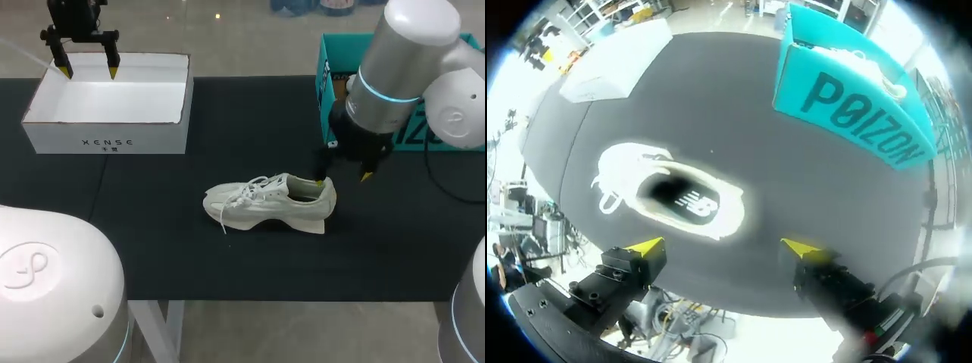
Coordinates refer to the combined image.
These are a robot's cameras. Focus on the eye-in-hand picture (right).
How much distance lies between point x=762, y=61 and point x=689, y=76, point to point, in cm? Roughly is fine. Format: JSON
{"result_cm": 18}
For the log: distance between point x=855, y=221 and point x=774, y=113, in cm? Roughly is fine. Format: JSON
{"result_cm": 28}
In this picture, how far from the camera is point x=775, y=288, in cm? Roughly is fine. Format: JSON
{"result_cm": 23}
